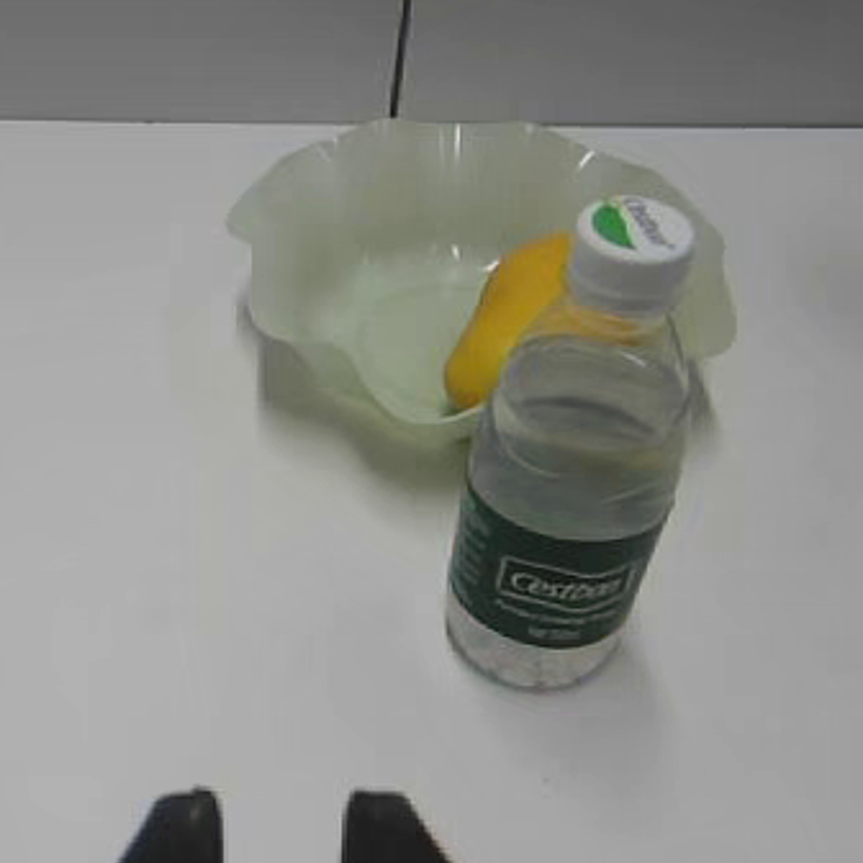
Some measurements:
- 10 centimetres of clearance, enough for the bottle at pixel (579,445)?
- yes
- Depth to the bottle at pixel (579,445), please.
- 0.361 metres
